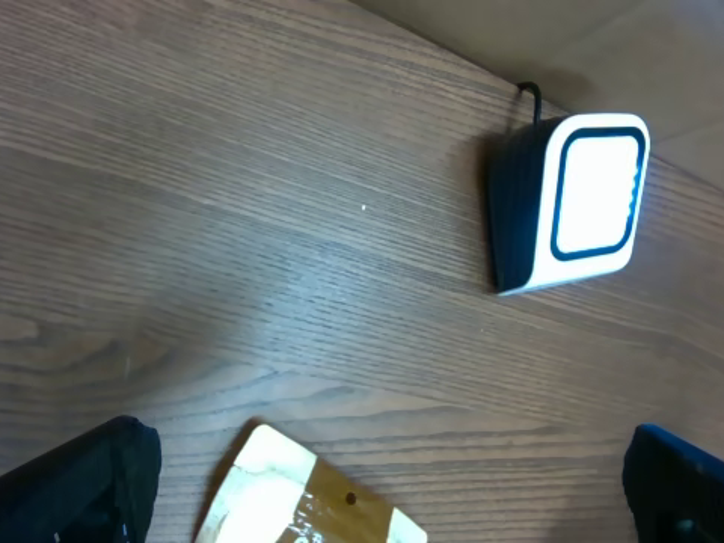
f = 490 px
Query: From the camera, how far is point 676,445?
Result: Estimated at 79 mm.
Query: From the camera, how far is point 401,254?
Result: Estimated at 347 mm.
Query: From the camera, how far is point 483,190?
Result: Estimated at 371 mm.
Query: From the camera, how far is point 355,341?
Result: Estimated at 333 mm.
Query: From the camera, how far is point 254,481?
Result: Estimated at 283 mm.
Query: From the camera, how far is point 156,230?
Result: Estimated at 293 mm.
